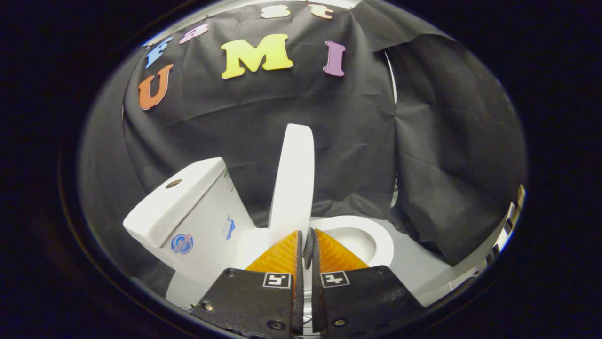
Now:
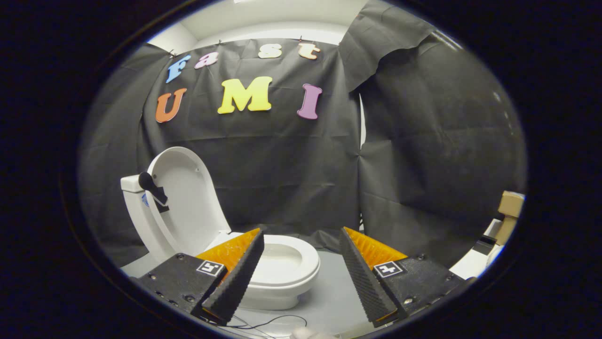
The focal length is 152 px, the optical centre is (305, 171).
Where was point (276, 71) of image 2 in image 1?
[289, 29]
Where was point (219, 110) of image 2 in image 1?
[224, 75]
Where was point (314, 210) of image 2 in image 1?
[348, 173]
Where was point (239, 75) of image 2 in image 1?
[242, 36]
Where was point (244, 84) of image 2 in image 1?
[251, 43]
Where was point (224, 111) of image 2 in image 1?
[230, 75]
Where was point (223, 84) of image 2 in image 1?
[222, 47]
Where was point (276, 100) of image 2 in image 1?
[297, 57]
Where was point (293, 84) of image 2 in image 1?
[313, 40]
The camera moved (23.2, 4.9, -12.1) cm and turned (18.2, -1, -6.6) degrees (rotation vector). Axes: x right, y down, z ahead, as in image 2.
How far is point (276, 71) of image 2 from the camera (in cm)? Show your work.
Same point in image 1: (289, 29)
Lens distortion: too large to triangulate
Depth by eye ≈ 87.7 cm
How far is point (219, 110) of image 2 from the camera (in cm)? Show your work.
Same point in image 1: (224, 75)
Lens distortion: too large to triangulate
Depth by eye ≈ 86.1 cm
